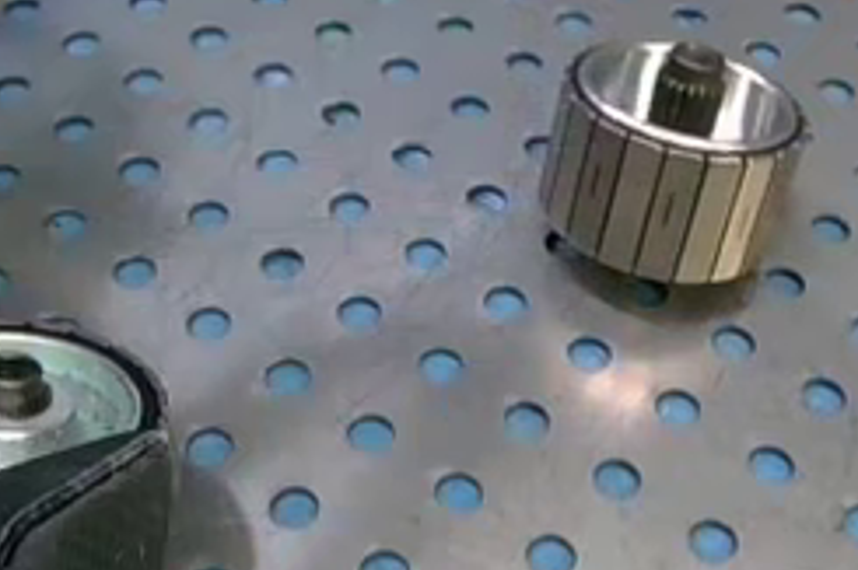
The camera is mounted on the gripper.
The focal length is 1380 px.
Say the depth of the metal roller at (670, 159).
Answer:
~191 millimetres
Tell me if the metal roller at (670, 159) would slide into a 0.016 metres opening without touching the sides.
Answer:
no
